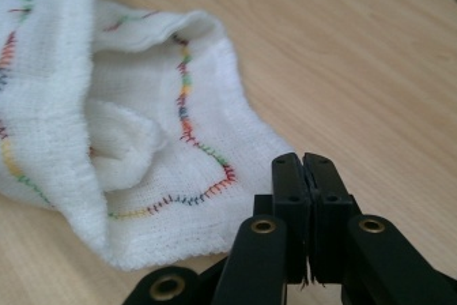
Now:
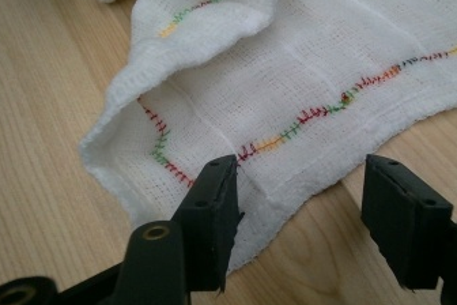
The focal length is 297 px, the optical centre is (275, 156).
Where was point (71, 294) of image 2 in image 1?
on the gripper
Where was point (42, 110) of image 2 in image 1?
out of view
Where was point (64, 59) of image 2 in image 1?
out of view
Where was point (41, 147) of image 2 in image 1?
out of view
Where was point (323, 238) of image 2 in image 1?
out of view
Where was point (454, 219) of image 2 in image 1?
on the gripper
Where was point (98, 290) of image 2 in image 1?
on the gripper
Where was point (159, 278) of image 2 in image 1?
on the gripper
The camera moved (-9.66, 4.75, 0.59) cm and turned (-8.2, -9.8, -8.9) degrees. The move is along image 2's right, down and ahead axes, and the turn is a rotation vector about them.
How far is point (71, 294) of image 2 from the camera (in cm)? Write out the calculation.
In image 1: it moves with the camera, so can't triangulate
Depth by eye ≈ 5.5 cm
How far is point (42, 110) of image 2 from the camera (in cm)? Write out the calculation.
In image 1: out of view, so can't triangulate
Depth by eye ≈ 12.1 cm
